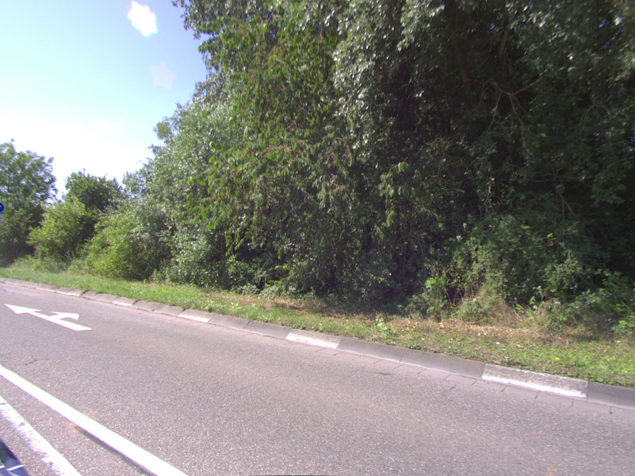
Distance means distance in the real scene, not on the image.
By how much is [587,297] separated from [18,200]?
119 ft

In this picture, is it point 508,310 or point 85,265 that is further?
point 85,265

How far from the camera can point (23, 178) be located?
3214cm

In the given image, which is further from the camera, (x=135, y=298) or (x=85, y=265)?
(x=85, y=265)

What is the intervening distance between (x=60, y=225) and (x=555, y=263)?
2366 cm

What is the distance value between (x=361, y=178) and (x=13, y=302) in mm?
9653

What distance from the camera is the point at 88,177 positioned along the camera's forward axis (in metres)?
37.4

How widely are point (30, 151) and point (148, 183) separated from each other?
29.0m

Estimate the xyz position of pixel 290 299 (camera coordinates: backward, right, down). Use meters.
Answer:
(-11.13, -0.76, 1.68)

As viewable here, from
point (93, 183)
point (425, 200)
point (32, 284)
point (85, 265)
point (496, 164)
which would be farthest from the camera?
point (93, 183)

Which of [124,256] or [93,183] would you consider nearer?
[124,256]

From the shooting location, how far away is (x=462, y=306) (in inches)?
336

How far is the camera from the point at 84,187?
35688mm

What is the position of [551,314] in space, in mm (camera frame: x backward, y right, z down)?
(-7478, 4259, 1364)

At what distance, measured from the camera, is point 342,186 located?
29.4 ft

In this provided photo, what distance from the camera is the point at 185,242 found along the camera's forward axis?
12182 mm

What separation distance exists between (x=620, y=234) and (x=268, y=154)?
9006mm

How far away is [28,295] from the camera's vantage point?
458 inches

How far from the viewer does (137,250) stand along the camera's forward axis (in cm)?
1574

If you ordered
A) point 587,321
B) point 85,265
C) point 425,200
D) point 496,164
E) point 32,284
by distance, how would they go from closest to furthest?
point 587,321, point 425,200, point 496,164, point 32,284, point 85,265

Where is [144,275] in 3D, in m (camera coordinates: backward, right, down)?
(-15.24, -6.81, 1.45)

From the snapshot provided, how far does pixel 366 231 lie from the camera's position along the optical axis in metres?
11.7

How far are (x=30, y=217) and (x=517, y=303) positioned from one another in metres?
32.6
